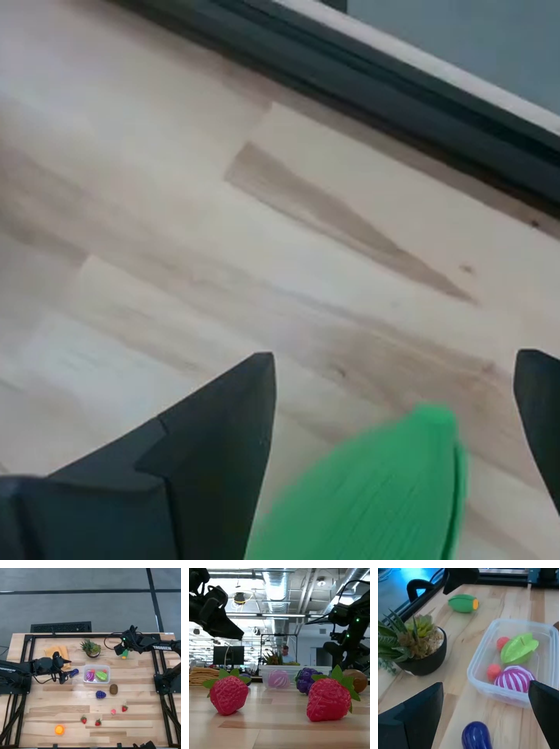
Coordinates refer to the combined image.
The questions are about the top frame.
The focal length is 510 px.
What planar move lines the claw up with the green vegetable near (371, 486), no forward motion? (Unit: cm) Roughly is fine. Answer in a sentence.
That's 0 cm left and 4 cm down.
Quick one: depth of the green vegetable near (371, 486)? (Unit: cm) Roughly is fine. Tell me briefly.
Approximately 13 cm.
